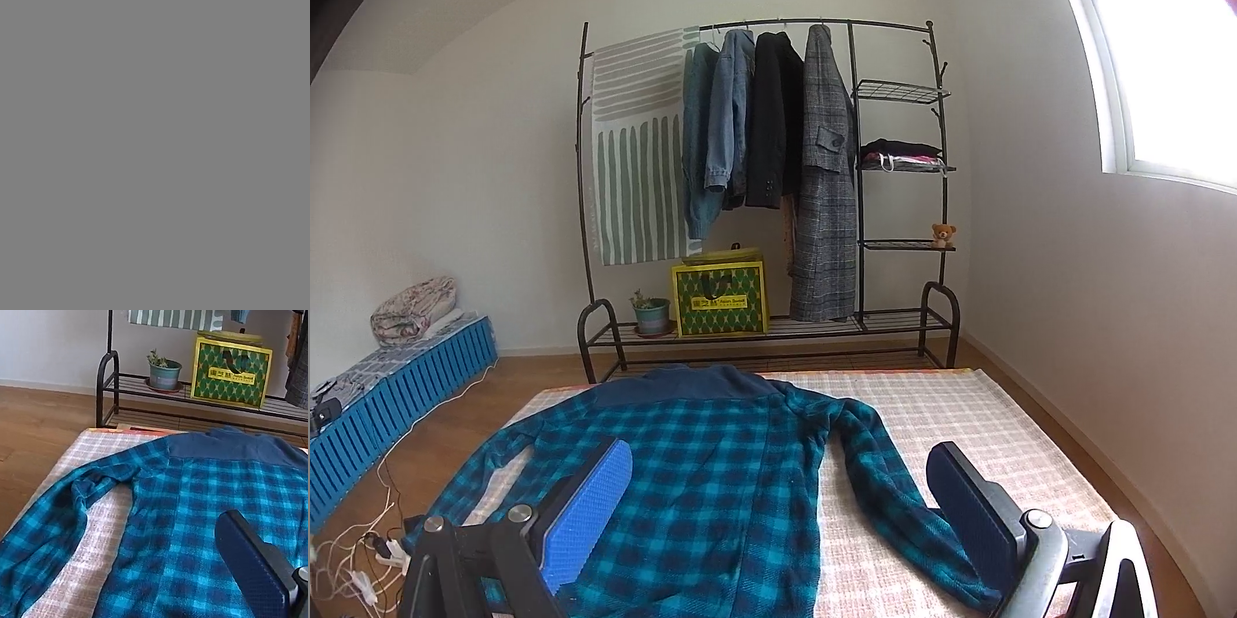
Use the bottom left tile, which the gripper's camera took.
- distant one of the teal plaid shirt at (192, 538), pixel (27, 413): Pixel (27, 413)
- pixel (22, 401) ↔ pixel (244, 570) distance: 1.8 m
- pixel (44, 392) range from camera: 1.8 m
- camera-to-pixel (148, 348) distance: 1.5 m
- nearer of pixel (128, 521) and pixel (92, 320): Pixel (128, 521)
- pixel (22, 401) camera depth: 1.7 m
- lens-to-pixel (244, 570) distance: 0.1 m
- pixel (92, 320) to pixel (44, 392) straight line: 0.6 m
